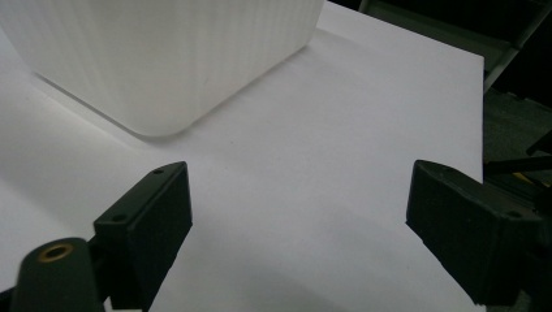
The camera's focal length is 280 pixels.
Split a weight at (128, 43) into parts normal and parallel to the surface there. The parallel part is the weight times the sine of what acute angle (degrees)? 88
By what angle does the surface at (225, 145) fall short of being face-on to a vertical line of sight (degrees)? 0
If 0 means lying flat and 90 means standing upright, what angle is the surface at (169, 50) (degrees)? 88
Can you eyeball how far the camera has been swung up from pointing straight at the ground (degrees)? 45
